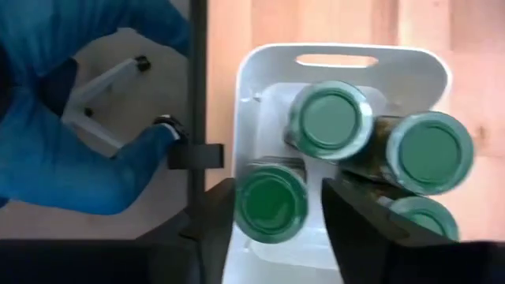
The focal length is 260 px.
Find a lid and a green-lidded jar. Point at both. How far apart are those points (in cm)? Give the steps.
Lid: at (271, 206), depth ~ 14.1 cm
Green-lidded jar: at (330, 121), depth ~ 13.6 cm
Gap in the image plane ~ 5.6 cm
Depth gap = 14.1 - 13.6 = 0.5 cm
Distance = sqrt(gap in the image plane**2 + depth gap**2) = sqrt(5.6**2 + 0.5**2) = 5.6 cm
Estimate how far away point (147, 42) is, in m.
1.07
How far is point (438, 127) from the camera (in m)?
0.13
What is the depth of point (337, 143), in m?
0.13
